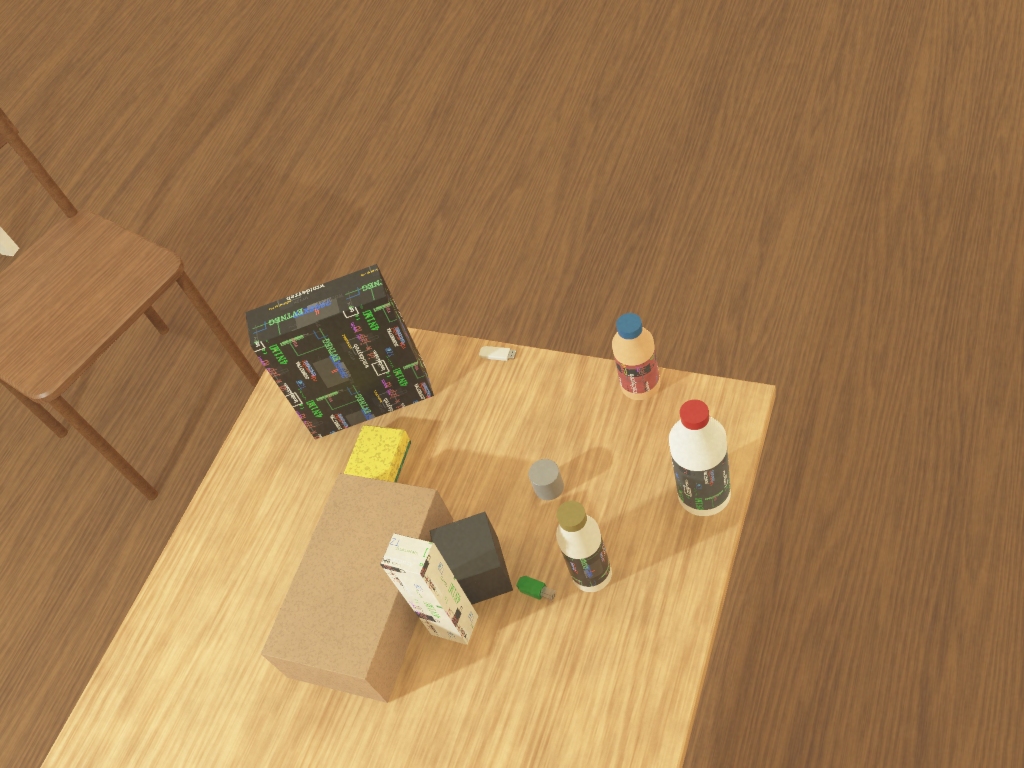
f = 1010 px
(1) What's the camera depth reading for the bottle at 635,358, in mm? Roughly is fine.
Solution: 1217
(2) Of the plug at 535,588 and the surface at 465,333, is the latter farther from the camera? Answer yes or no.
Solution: yes
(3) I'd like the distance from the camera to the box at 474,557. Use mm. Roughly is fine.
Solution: 1132
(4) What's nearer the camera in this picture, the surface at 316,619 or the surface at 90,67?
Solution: surface at 316,619
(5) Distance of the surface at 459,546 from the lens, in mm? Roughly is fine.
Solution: 1145
